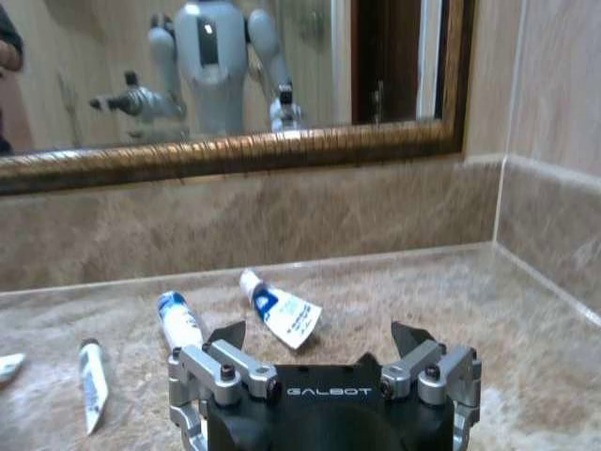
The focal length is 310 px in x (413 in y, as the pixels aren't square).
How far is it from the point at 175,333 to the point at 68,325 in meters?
0.216

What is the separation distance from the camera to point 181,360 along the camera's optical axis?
149 mm

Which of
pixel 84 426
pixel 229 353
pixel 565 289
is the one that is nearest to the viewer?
pixel 229 353

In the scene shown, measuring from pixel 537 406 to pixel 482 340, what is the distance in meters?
0.083

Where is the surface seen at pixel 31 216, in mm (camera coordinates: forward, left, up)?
(512, 454, 20)

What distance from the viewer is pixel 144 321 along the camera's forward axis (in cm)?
44.8

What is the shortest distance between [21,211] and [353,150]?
0.561m

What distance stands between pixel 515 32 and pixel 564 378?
0.418m

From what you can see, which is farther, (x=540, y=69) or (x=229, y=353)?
(x=540, y=69)

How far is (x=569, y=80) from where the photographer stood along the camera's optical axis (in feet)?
1.399

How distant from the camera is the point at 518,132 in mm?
520

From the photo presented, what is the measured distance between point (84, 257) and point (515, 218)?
0.750 m

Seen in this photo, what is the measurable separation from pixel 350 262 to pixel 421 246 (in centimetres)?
13.9

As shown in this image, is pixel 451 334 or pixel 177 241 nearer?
pixel 451 334

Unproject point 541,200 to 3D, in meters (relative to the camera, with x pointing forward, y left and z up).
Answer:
(0.465, -0.368, 0.036)

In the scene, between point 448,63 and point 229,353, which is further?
point 448,63

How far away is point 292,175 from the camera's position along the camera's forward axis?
20.69 inches

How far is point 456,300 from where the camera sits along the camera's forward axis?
441 millimetres

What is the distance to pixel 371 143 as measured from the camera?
0.510 m

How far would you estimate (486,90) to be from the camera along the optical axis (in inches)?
20.59

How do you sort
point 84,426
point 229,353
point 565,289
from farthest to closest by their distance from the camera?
point 565,289 > point 84,426 > point 229,353

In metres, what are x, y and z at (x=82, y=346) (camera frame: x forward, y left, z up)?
(0.385, 0.278, -0.108)

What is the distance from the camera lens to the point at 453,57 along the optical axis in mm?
486
